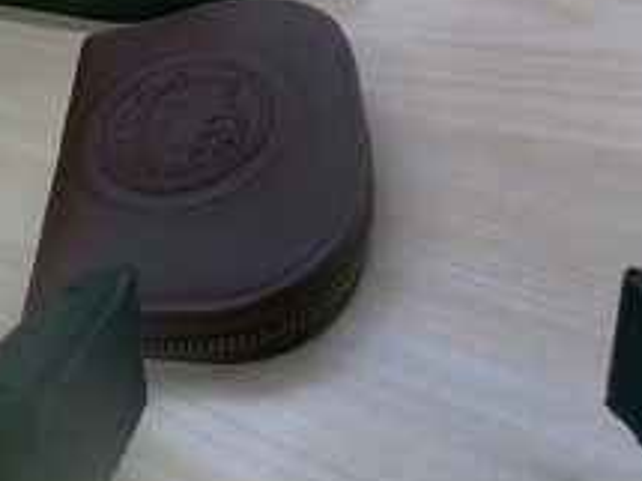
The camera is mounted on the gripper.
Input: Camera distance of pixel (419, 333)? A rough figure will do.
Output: 157 mm.
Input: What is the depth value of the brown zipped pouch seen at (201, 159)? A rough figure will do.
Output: 165 mm.
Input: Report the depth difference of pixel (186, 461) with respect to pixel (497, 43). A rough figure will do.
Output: -55 mm.
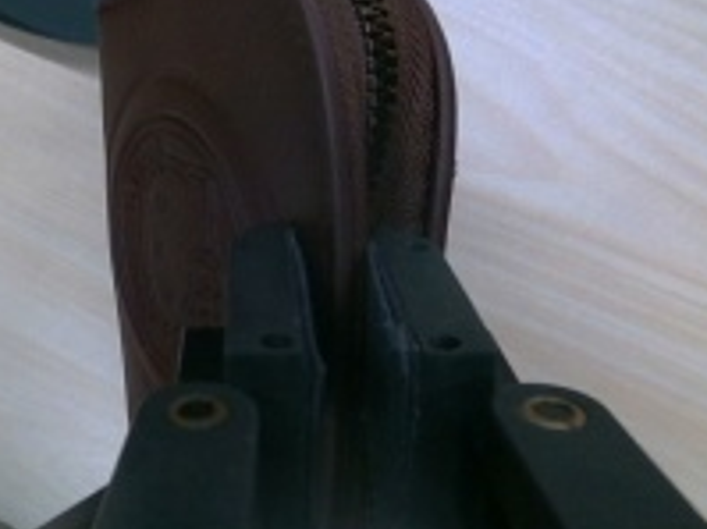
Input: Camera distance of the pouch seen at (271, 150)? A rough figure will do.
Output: 119 mm.
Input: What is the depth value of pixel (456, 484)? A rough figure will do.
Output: 81 mm.
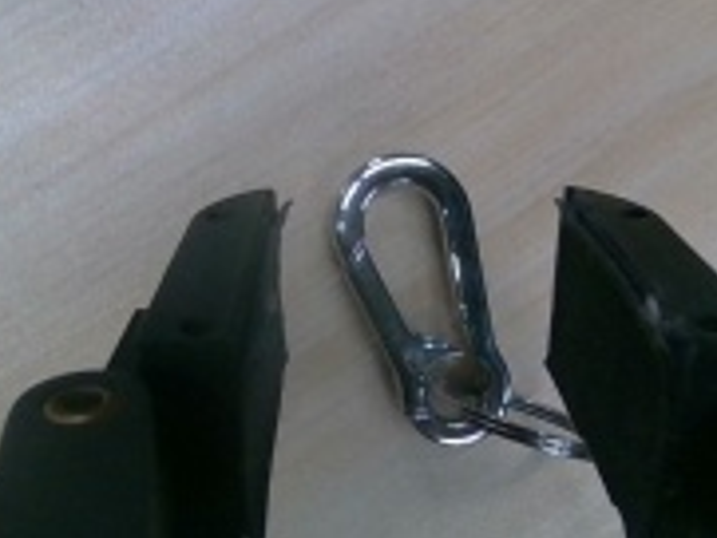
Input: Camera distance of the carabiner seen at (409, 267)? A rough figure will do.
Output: 146 mm.
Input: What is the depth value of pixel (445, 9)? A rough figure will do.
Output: 145 mm.
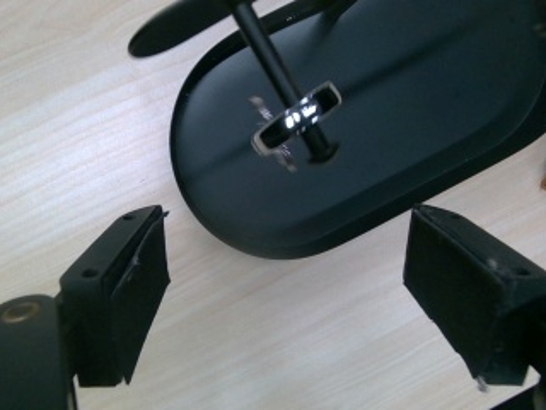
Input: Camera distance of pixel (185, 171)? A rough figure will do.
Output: 257 mm.
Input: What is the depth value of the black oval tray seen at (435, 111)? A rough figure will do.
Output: 280 mm.
